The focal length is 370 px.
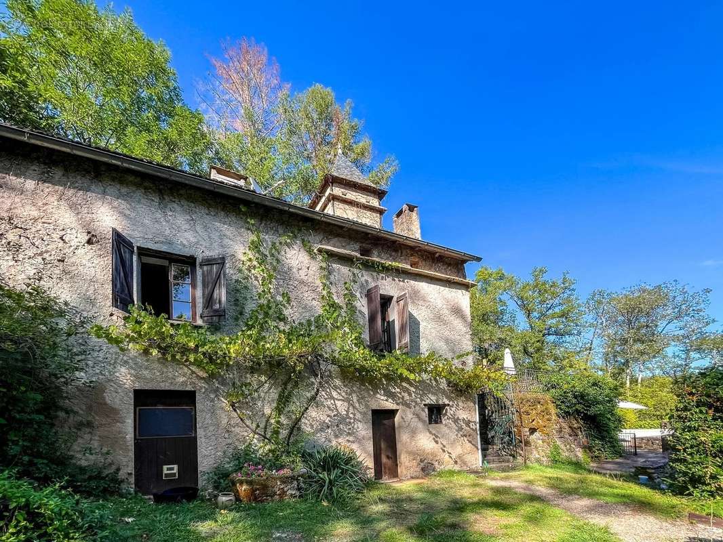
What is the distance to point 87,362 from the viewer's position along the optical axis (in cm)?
625

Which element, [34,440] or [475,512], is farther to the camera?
[475,512]

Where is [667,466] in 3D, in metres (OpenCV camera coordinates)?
(6.56, 4.19, 7.97)

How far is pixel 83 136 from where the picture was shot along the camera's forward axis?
1452cm

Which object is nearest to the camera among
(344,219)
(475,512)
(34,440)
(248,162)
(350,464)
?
(34,440)

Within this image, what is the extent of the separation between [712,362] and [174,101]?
21.1 m

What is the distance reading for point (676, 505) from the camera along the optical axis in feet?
22.8

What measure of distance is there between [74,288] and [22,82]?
11883mm

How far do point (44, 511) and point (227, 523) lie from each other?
252 cm

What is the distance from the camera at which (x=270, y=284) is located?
8.67 m

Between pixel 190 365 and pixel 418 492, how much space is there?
214 inches

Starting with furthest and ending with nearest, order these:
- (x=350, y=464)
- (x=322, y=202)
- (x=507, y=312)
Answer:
1. (x=507, y=312)
2. (x=322, y=202)
3. (x=350, y=464)

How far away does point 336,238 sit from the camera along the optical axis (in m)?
10.1

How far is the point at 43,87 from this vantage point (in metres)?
13.0

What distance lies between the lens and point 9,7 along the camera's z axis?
13430 mm

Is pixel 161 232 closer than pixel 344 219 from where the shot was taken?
Yes

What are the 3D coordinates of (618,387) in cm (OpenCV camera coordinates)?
(1201, 546, 1736)

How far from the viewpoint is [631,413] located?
23906 millimetres

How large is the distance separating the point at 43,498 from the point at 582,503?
27.5ft

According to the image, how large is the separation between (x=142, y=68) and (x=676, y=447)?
70.4ft

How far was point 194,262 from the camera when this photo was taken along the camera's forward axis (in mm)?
7875

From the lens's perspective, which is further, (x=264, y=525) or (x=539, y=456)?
(x=539, y=456)

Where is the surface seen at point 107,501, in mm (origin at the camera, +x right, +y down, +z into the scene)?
(-3866, 3504, 5664)
